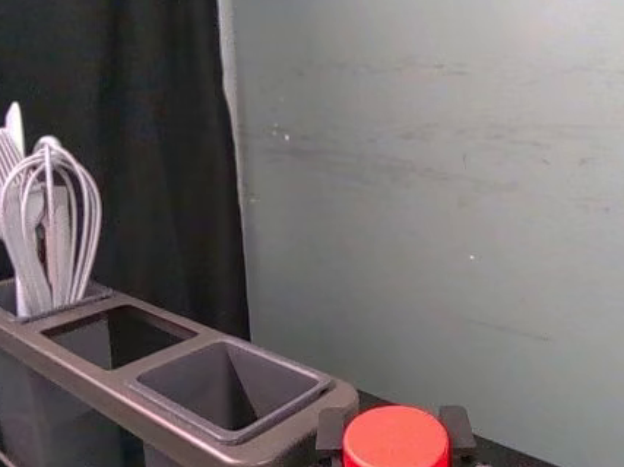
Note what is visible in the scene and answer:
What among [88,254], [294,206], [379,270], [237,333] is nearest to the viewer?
[88,254]

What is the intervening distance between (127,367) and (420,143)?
1.902 feet

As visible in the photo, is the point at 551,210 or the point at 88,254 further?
the point at 551,210

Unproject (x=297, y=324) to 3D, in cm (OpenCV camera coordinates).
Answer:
(-2.3, 15.3, 97.4)

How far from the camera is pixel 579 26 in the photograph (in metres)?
0.584

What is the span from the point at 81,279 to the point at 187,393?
0.100 meters

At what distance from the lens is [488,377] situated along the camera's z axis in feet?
2.489

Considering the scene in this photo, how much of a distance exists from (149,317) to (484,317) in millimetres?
548

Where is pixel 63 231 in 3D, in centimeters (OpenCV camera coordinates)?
(-13.7, -0.1, 32.7)

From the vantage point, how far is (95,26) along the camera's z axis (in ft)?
2.741

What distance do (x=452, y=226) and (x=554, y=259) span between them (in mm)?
136

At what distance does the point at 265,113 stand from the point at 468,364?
0.488 meters

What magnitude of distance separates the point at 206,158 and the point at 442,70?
0.411 m

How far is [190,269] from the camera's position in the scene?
0.981 meters

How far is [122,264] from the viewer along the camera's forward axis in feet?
3.105

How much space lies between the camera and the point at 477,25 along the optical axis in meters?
0.657

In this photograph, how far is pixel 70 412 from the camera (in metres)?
0.309

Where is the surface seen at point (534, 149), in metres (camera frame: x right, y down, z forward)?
(0.257, -0.097, 0.647)

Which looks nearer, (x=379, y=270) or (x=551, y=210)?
(x=551, y=210)

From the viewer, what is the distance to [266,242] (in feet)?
3.213

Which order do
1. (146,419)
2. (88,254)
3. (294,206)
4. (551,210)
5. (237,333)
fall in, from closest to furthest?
(146,419) < (88,254) < (551,210) < (294,206) < (237,333)

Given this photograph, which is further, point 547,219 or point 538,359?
point 538,359

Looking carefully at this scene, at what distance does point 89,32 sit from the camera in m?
0.833
